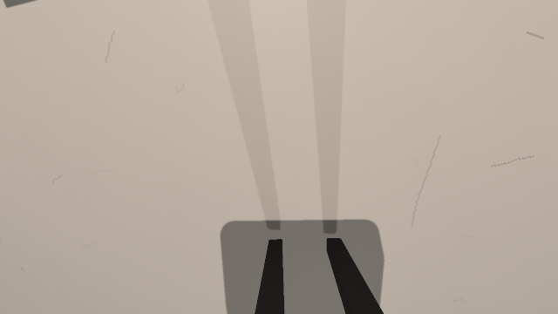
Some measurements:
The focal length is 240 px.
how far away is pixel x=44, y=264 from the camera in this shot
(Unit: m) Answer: 0.118 meters
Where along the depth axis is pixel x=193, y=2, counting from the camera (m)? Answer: 0.083 meters
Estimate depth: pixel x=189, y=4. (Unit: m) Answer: 0.084 meters
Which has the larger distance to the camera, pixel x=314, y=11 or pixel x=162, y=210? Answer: pixel x=162, y=210
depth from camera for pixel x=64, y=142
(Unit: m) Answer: 0.100 meters
